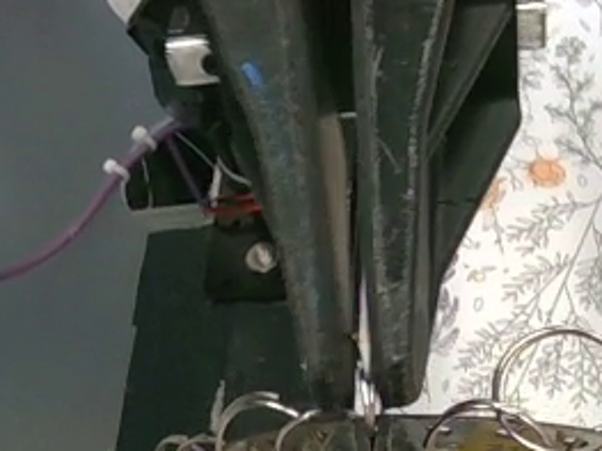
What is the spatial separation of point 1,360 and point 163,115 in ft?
0.618

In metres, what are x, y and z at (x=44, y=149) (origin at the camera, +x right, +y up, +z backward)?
(-0.169, 0.049, -0.625)

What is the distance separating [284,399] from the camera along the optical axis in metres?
0.453

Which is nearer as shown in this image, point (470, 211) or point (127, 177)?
point (470, 211)

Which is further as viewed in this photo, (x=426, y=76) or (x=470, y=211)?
(x=470, y=211)

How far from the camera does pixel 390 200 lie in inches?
5.16

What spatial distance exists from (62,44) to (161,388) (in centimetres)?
31.8

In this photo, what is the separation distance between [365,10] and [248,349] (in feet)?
1.177

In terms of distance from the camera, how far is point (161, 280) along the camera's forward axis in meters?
0.523

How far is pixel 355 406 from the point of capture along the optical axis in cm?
13.9

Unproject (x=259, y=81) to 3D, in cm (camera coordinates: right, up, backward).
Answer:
(-0.6, 2.1, -13.6)

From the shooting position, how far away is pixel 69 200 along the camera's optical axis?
588 millimetres

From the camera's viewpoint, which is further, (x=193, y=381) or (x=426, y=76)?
(x=193, y=381)

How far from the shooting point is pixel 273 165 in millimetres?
135

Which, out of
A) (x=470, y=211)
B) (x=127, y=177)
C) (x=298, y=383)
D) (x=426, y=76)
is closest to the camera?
(x=426, y=76)

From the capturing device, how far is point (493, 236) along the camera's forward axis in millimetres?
471

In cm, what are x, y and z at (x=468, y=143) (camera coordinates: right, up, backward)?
(3.2, 1.5, -17.2)

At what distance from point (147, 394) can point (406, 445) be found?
1.224ft

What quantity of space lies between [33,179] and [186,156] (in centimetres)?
11.3

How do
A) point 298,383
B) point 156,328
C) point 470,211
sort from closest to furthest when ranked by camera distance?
point 470,211 < point 298,383 < point 156,328

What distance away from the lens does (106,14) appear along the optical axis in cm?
69.4

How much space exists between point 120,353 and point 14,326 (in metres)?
0.078

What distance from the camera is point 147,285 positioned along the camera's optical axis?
52.4cm
